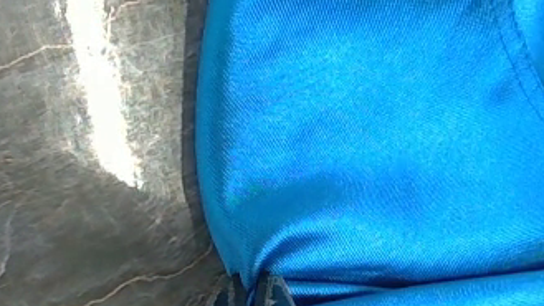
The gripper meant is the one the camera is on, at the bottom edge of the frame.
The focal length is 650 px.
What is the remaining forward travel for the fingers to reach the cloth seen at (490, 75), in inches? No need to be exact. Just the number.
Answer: 2
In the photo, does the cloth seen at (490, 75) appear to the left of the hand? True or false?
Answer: false
